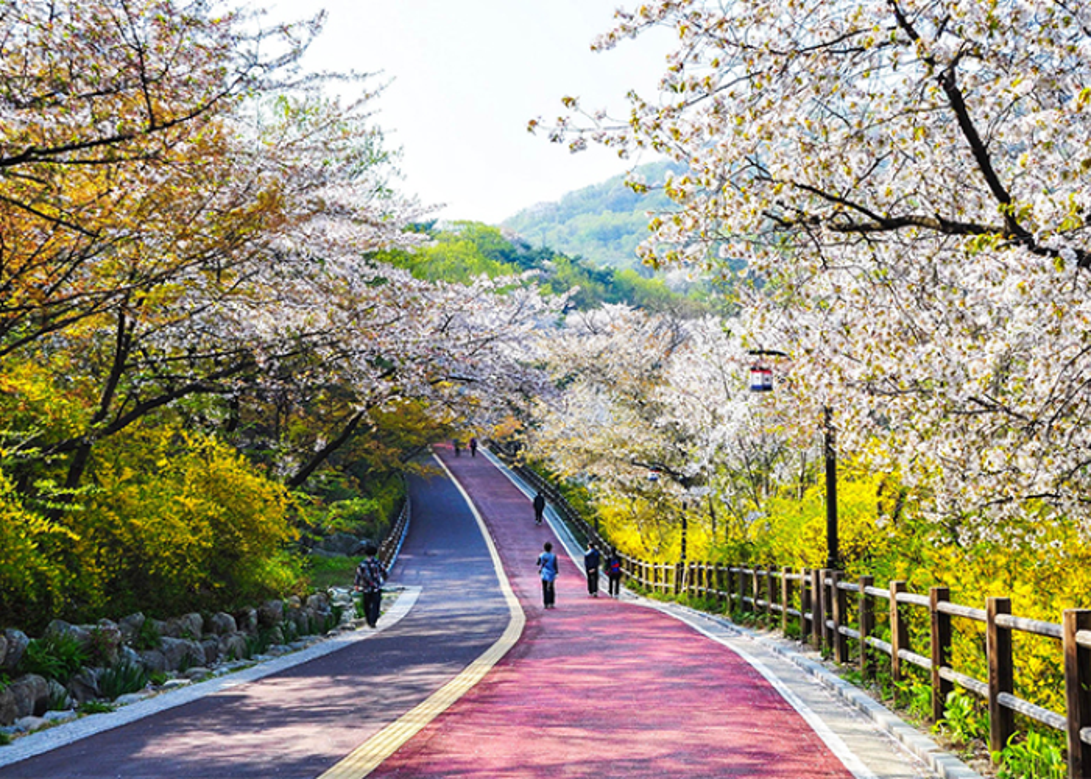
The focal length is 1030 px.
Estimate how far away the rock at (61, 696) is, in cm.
1028.9
